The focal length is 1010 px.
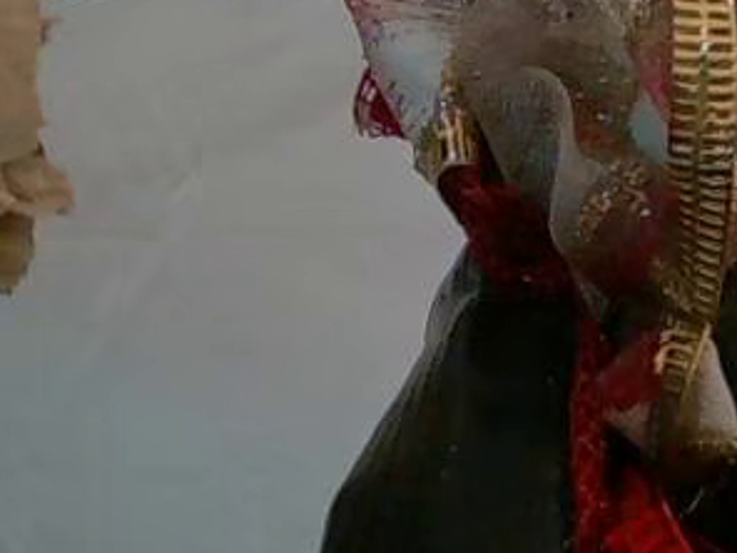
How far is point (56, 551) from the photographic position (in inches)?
9.27

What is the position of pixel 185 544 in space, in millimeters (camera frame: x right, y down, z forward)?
(-39, 58, 236)

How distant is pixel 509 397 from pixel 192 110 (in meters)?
0.383

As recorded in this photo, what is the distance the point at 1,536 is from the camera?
0.786 feet

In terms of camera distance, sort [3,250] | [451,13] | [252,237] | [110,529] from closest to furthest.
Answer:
[451,13] < [3,250] < [110,529] < [252,237]

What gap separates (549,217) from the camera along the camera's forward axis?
0.069 metres

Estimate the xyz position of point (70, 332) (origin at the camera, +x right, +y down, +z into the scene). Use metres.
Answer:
(-0.083, 0.015, 0.301)

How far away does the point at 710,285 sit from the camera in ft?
0.203

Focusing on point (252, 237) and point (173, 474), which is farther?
point (252, 237)

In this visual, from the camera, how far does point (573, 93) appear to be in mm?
67

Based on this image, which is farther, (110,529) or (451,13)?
(110,529)

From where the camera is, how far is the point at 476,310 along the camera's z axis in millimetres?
69

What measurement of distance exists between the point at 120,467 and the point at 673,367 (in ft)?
0.701

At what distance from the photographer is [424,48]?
87 millimetres

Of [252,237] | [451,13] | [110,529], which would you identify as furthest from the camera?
[252,237]

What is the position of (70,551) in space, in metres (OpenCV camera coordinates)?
(-0.063, 0.059, 0.235)

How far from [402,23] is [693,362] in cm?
4.6

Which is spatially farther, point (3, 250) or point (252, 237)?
point (252, 237)

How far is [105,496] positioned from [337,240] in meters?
0.122

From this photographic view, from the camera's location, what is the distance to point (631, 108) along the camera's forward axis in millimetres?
63

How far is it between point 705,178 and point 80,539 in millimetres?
206

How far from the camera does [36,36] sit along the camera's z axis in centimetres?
15.9

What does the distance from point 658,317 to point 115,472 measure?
21.1 centimetres
